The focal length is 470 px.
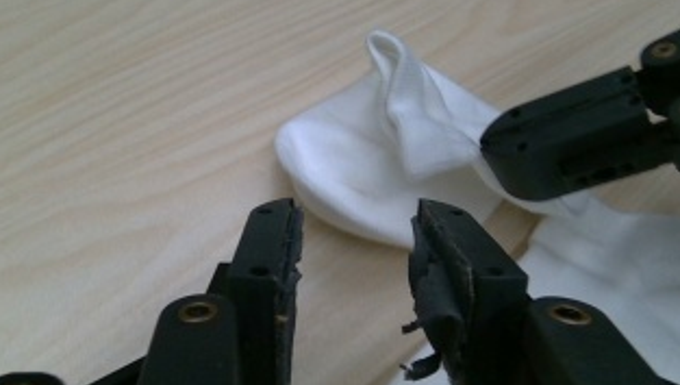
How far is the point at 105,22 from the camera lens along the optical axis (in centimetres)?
21.8

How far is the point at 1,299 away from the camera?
137mm

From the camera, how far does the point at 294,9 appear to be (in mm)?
245

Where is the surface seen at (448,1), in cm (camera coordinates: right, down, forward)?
(6.0, -10.7, 27.2)

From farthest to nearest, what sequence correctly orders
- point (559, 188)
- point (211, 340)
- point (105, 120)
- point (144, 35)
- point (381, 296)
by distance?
point (144, 35) → point (105, 120) → point (381, 296) → point (559, 188) → point (211, 340)

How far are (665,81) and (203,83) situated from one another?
0.164 meters

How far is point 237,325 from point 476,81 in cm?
19.3

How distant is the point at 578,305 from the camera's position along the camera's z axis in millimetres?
74

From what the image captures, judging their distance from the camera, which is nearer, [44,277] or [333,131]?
[44,277]

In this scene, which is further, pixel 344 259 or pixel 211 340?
pixel 344 259

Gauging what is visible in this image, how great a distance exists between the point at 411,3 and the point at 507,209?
0.137m

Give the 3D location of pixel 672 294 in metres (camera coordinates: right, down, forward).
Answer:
(0.122, 0.038, 0.176)

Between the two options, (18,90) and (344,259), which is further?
(18,90)

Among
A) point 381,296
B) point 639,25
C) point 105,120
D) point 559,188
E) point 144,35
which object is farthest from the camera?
point 639,25

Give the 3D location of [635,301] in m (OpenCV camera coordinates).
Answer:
(0.106, 0.039, 0.172)

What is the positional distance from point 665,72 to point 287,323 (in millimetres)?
112

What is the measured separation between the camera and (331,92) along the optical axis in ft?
0.697

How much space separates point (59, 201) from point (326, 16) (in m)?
0.157

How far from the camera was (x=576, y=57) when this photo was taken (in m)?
0.256

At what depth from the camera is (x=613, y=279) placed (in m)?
0.176

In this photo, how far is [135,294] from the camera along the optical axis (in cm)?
14.4

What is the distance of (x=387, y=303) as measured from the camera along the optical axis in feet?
0.513

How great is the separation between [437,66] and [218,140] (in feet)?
0.377
